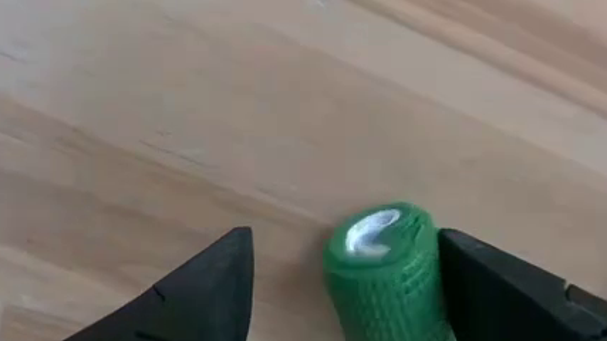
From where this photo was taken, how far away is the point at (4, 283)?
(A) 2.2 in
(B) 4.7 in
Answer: (B) 4.7 in
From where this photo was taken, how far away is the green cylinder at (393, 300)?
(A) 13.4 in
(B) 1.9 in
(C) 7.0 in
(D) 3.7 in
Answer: (D) 3.7 in
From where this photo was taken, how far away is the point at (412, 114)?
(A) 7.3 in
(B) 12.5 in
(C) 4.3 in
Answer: (C) 4.3 in
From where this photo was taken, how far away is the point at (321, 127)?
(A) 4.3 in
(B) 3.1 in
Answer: (A) 4.3 in
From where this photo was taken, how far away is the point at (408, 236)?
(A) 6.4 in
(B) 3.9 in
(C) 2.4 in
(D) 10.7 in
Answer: (B) 3.9 in
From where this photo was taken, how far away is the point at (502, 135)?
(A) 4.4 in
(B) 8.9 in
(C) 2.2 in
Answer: (A) 4.4 in
